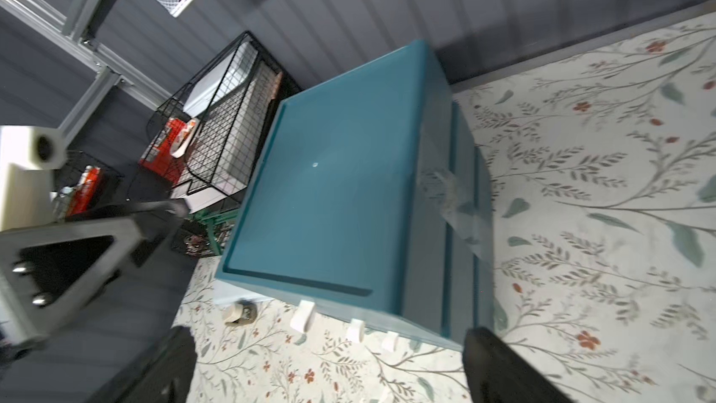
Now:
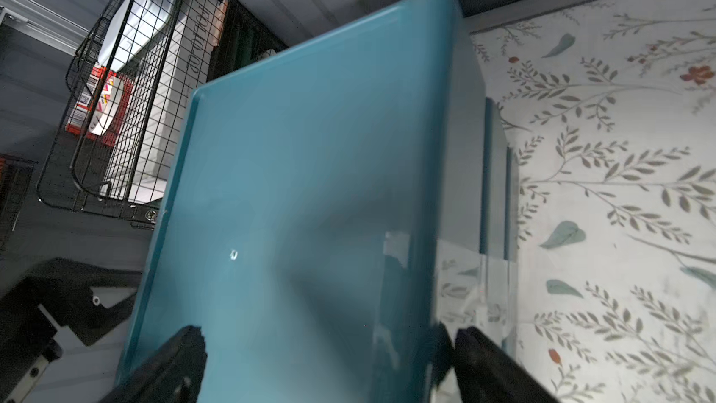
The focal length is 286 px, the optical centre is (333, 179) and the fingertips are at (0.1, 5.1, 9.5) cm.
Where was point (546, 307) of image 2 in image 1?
[509, 256]
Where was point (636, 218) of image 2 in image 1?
[558, 190]
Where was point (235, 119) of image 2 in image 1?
[307, 111]
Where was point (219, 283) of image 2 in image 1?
[302, 181]
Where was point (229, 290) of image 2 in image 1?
[307, 179]
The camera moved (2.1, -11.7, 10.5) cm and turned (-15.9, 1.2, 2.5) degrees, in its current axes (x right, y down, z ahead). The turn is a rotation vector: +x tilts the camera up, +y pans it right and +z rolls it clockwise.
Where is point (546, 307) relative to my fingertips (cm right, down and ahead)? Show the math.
Same point in image 1: (509, 256)
Lens distortion: small
Without the rotation = (509, 256) rotated by (15.9, -1.2, -2.5) degrees = (497, 167)
Shift in y = 167 - 307 = -140 px
Pixels from centre = 167 - 179 = -12 px
Depth = (focal length · move down - pixels from centre · move ahead) / shift = (286 · (-11.7) - (-12) · 10.5) / (-140) = (-3346.2 - (-126)) / (-140) = -3220.2 / (-140) = 23.0 cm
Right of the camera ≈ 17.2 cm
Down from the camera ≈ 9.6 cm
From the fingertips = (right, down, depth) - fingertips = (17.2, 9.6, 23.0) - (0.1, 5.1, 9.5) = (17.1, 4.5, 13.5) cm
If I closed now, would that point be between the fingertips? no
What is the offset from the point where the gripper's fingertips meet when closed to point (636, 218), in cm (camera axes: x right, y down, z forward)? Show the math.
Same point in image 1: (558, 190)
Lens distortion: small
Without the rotation = (558, 190) rotated by (15.9, -1.2, -2.5) degrees = (554, 100)
Shift in y = 100 - 218 = -118 px
Pixels from centre = 100 - 179 = -79 px
Depth = (focal length · move down - pixels from centre · move ahead) / shift = (286 · (-11.7) - (-79) · 10.5) / (-118) = (-3346.2 - (-829.5)) / (-118) = -2516.7 / (-118) = 21.3 cm
Right of the camera ≈ 22.7 cm
Down from the camera ≈ 2.7 cm
From the fingertips = (right, down, depth) - fingertips = (22.7, 2.7, 21.3) - (0.1, 5.1, 9.5) = (22.6, -2.4, 11.8) cm
If I closed now, would that point be between the fingertips? no
